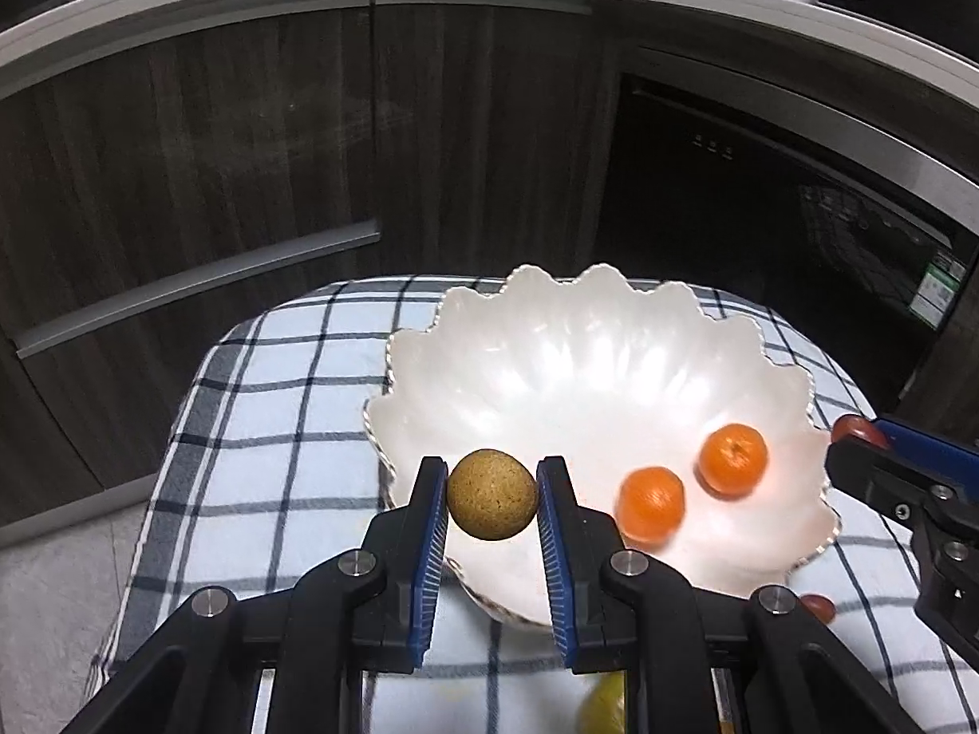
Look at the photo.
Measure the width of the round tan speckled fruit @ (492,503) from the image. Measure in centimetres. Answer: Maybe 2.2 centimetres.
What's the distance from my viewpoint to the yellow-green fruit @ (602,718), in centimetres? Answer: About 15.9 centimetres.
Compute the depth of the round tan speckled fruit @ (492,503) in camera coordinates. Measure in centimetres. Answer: 10.6 centimetres from the camera.
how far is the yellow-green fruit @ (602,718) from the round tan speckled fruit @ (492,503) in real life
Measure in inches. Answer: Roughly 5.5 inches.
